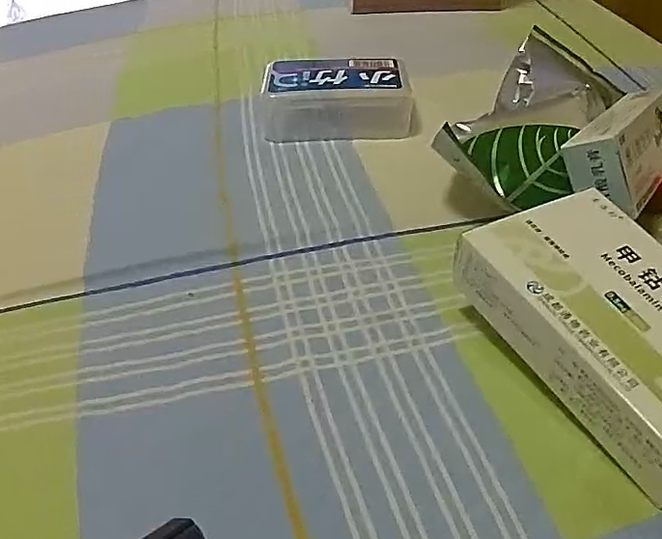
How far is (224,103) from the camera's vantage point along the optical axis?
452 millimetres

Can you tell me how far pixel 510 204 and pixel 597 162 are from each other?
0.042 meters

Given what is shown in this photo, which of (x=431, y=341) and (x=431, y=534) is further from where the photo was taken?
(x=431, y=341)

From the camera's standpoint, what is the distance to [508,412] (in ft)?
0.794

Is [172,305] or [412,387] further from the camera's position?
[172,305]

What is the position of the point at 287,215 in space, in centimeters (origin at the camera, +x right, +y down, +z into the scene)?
(-2.1, -2.6, 34.6)

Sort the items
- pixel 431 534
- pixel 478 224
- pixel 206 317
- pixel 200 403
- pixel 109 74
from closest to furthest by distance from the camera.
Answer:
pixel 431 534 → pixel 200 403 → pixel 206 317 → pixel 478 224 → pixel 109 74

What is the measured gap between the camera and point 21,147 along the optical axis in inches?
16.63

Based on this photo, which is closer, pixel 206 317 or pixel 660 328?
pixel 660 328

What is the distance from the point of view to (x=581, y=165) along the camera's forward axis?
294 mm

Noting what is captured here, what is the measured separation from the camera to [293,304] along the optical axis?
11.55 inches

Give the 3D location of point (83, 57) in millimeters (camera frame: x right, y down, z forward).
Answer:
(-202, -172, 538)

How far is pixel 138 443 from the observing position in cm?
23.9

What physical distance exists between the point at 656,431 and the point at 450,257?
0.454 feet

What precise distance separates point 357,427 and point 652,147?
20.2 centimetres

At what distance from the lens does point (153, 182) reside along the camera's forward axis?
37.9cm

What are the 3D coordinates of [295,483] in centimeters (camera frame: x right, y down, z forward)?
(-1.2, 6.8, 22.3)

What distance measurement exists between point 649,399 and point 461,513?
0.069 metres

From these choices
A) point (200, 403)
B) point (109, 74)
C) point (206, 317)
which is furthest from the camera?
point (109, 74)

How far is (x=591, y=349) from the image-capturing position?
222 mm

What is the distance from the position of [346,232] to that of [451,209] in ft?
0.178

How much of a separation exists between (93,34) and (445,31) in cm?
30.1

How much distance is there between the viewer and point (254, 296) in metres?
0.299
